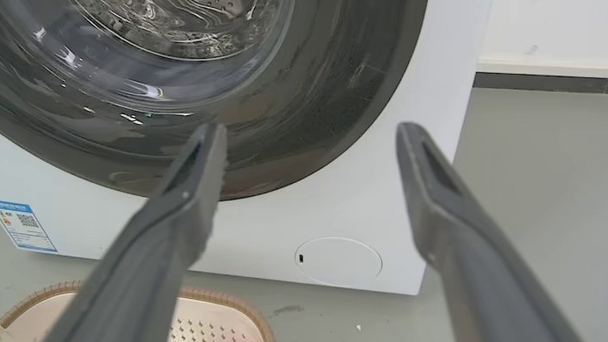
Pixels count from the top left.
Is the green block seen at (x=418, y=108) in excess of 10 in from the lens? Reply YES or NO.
I don't see any green block in this image.
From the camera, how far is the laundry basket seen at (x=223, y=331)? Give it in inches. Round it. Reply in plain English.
Somewhere near 21 in.
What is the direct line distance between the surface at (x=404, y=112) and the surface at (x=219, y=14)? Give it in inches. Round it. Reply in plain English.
Roughly 8 in in a straight line.
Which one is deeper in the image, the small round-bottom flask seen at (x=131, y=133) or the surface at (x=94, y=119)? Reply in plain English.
I can't tell, because I don't see any small round-bottom flask.
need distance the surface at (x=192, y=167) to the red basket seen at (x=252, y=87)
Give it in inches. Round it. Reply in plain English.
This photo doesn't show any red basket.
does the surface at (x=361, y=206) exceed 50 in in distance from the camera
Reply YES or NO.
NO
